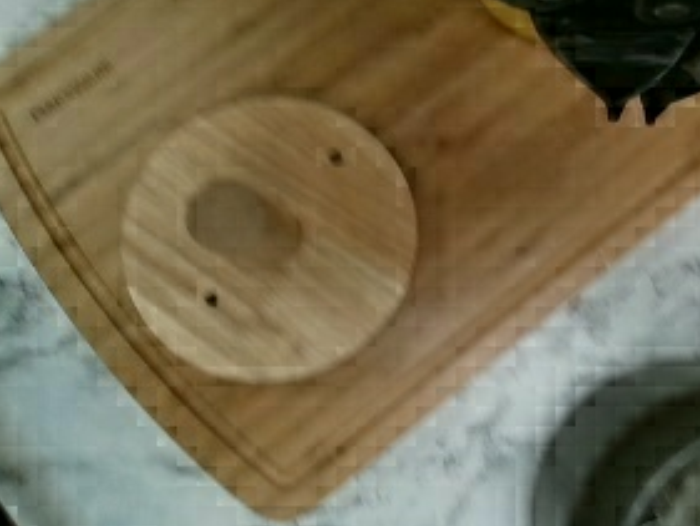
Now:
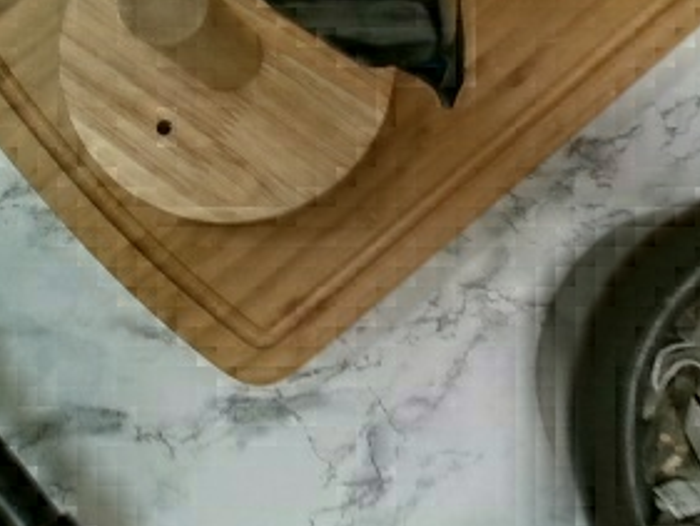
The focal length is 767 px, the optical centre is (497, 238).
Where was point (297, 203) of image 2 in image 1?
[322, 363]
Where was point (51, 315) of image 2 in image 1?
[96, 454]
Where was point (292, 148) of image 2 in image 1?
[322, 314]
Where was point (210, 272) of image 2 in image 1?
[241, 419]
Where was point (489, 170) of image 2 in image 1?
[494, 330]
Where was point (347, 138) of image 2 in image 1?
[370, 307]
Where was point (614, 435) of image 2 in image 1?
out of view
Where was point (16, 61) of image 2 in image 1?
[81, 232]
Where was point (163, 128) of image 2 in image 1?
[211, 300]
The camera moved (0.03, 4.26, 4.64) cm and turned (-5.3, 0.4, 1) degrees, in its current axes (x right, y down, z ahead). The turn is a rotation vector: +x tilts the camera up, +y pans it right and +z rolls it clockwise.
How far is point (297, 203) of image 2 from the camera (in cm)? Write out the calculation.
Match in image 1: (322, 363)
Lens distortion: small
Without the rotation = (322, 363) rotated by (5.3, -0.4, -1) degrees = (320, 294)
Disparity in y = 294 - 203 = 91 px
Pixels from centre = 294 - 238 = 56 px
Depth = (focal length × move down - pixels from centre × move ahead) / disparity = (767 × 4.26 - 56 × 4.64) / 91 = (3267.42 - 259.84) / 91 = 3007.58 / 91 = 33.1 cm
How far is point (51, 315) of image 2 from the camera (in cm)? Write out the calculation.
Match in image 1: (96, 454)
Lens distortion: small
Without the rotation = (96, 454) rotated by (5.3, -0.4, -1) degrees = (101, 387)
Disparity in y = 387 - 315 = 72 px
Pixels from centre = 387 - 238 = 149 px
Depth = (focal length × move down - pixels from centre × move ahead) / disparity = (767 × 4.26 - 149 × 4.64) / 72 = (3267.42 - 691.36) / 72 = 2576.06 / 72 = 35.8 cm
